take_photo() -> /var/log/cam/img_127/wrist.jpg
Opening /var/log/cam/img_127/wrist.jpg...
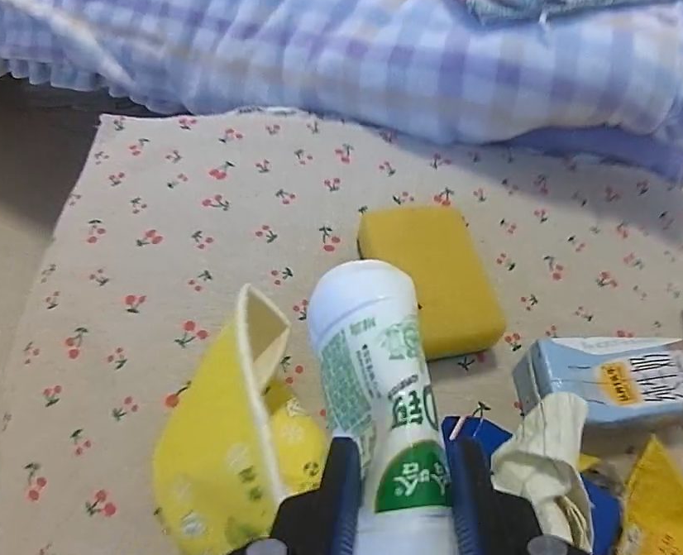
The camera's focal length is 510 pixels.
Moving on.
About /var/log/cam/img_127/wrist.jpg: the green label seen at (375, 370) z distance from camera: 5.0 in
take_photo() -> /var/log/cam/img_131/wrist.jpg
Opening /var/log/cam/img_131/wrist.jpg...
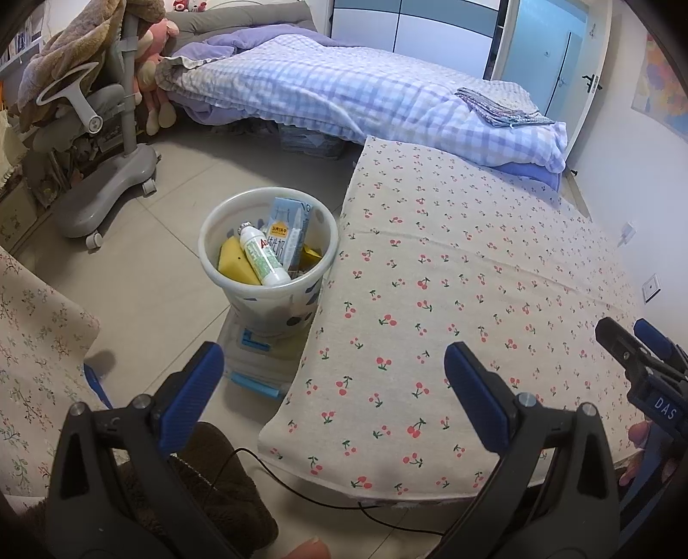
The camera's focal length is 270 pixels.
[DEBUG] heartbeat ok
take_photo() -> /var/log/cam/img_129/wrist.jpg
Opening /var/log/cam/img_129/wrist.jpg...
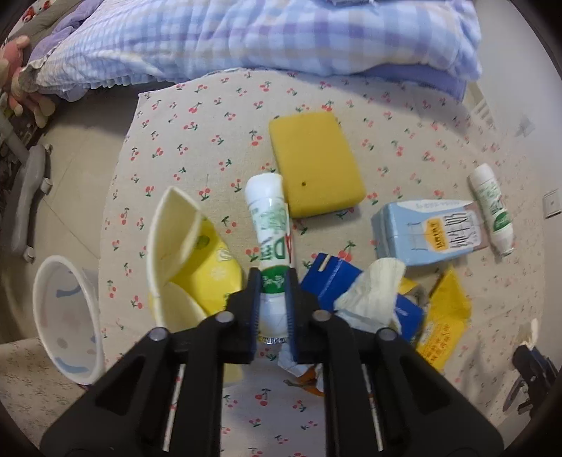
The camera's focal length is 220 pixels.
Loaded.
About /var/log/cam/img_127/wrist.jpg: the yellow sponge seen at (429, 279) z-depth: 10.2 in
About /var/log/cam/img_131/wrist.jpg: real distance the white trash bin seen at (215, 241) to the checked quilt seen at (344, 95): 21.1 in
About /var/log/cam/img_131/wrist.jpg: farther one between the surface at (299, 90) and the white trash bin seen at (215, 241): The surface at (299, 90)
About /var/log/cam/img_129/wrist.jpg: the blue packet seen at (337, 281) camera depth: 5.6 in
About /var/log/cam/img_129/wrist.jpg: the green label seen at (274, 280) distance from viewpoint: 4.4 in
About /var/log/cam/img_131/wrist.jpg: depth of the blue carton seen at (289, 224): 14.2 in
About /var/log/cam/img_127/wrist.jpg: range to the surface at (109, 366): 9.6 in
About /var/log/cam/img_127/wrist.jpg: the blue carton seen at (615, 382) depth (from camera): 9.3 in
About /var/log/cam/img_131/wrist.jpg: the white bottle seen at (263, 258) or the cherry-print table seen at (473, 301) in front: The cherry-print table
